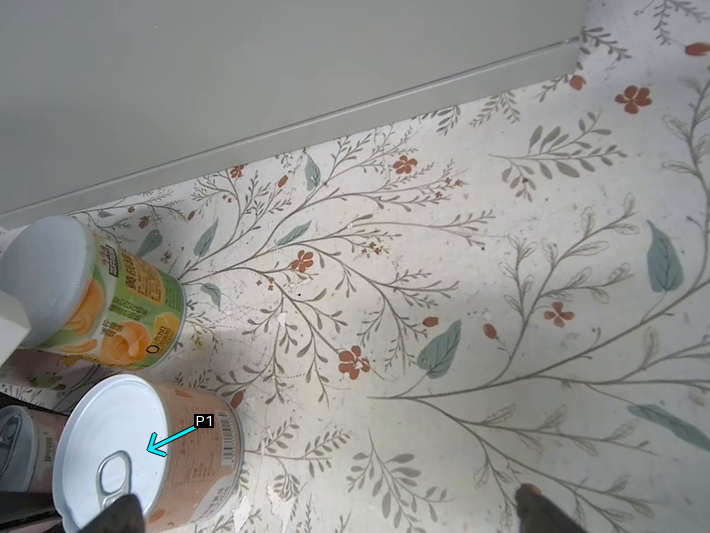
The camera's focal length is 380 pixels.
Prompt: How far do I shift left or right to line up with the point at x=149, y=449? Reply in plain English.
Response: In the left-right direction, the point at x=149, y=449 is displaced from the claw by 8.6cm to the left.

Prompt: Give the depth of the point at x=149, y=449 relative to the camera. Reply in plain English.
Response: Relative to the camera, the point at x=149, y=449 sits at a depth of 18.3cm.

